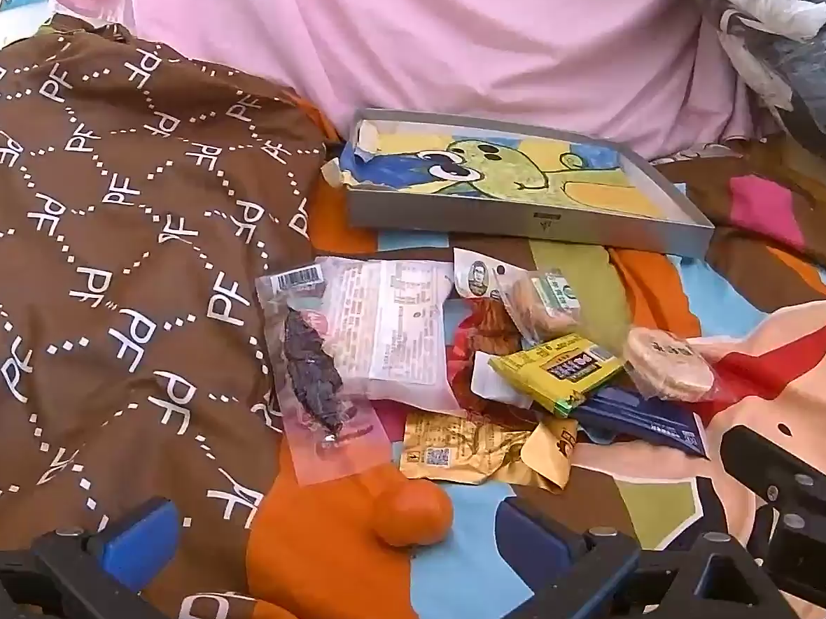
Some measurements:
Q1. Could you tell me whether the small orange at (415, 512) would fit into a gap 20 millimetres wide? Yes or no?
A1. No

